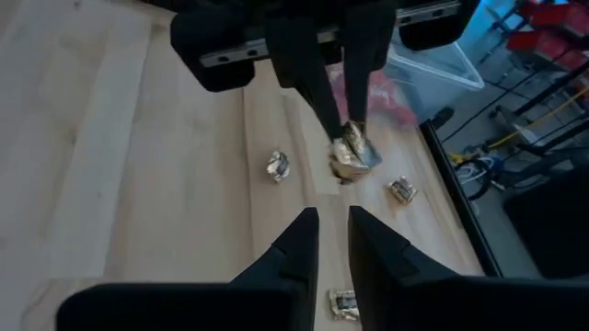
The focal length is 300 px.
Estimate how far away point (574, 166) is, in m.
2.076
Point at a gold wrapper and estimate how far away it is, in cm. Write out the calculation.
Pixel: (401, 188)
Edges: (394, 181), (412, 200)
Size in the image = sqrt((412 - 394)**2 + (200 - 181)**2) = 26 px
Actual size ~ 3.9 cm
Distance = focal length * actual size / size in the image = 300 * 3.9 / 26 = 45.0 cm
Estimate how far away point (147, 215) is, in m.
0.296
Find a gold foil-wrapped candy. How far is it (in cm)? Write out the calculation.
Pixel: (279, 165)
Edges: (270, 158), (288, 176)
Size in the image = sqrt((288 - 270)**2 + (176 - 158)**2) = 25 px
Actual size ~ 3.2 cm
Distance = focal length * actual size / size in the image = 300 * 3.2 / 25 = 38.4 cm
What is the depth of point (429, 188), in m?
0.534
